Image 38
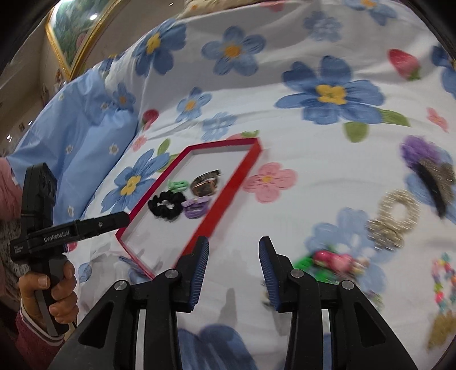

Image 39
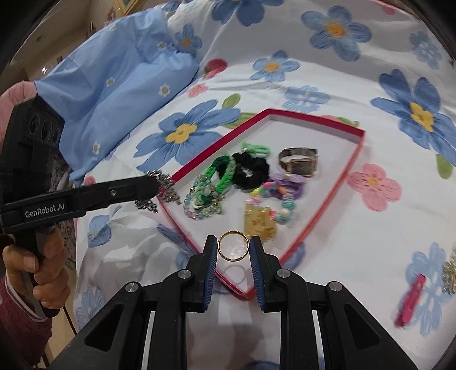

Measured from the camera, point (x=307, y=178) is 21.9 centimetres away.
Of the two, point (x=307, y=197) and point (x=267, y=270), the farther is point (x=307, y=197).
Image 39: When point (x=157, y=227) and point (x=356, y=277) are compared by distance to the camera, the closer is point (x=356, y=277).
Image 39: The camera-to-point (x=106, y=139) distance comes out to 46.0 centimetres.
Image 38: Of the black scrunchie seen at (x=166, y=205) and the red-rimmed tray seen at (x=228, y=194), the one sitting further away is the black scrunchie.
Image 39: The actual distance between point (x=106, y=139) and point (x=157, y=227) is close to 47.1 centimetres.
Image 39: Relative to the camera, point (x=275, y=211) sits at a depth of 19.7 centimetres.
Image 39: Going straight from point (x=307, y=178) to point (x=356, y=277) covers 14.0 centimetres.
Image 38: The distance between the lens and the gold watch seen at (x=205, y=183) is 29.0 centimetres.
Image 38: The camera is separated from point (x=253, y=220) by 23.0 centimetres.
